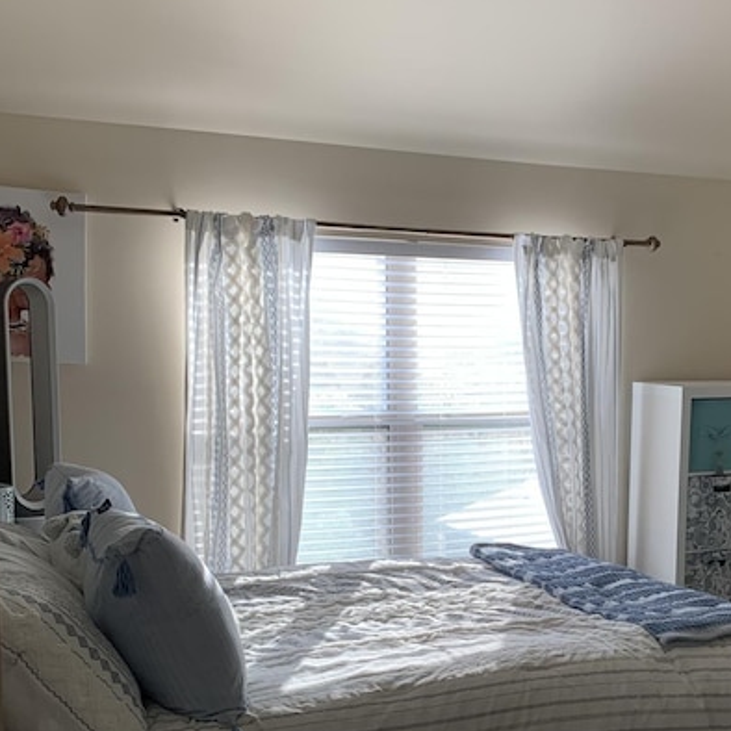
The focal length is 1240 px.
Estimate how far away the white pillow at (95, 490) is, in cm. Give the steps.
Edge pixels: (43, 502), (131, 500)
Actual size ≈ 21.4 cm
Size in pixels = √((131 − 43)² + (502 − 500)²) = 88 px
Depth = focal length × actual size ÷ size in pixels = 1240 × 21.4 ÷ 88 = 301.5 cm
